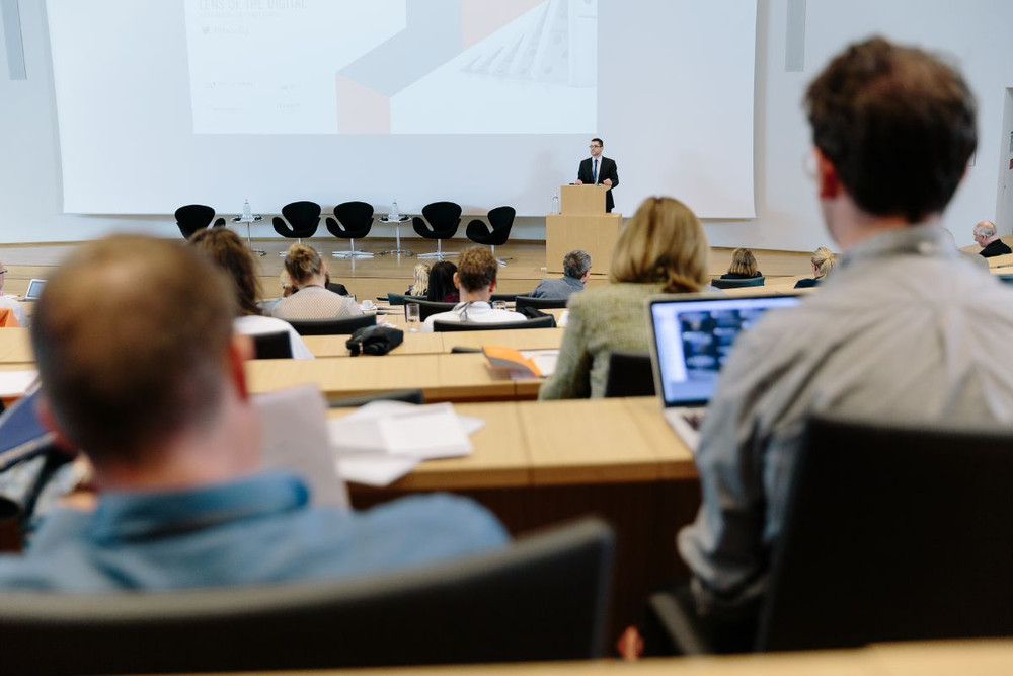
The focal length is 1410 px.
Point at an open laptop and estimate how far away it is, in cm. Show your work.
Location: (698, 349)
Opposite edges: (664, 414), (726, 296)
Size in pixels = √((726 − 664)² + (414 − 296)²) = 133 px
Actual size ≈ 26.5 cm
Depth = focal length × actual size / size in pixels = 1410 × 26.5 / 133 = 280.9 cm
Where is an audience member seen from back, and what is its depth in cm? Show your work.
Location: (621, 303)
Opposite edges: (554, 398), (688, 208)
Size in pixels = √((688 − 554)² + (398 − 208)²) = 232 px
Actual size ≈ 55.0 cm
Depth = focal length × actual size / size in pixels = 1410 × 55.0 / 232 = 334.3 cm
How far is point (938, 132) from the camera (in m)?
2.029
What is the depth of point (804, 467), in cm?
194.5
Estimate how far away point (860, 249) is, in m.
2.099
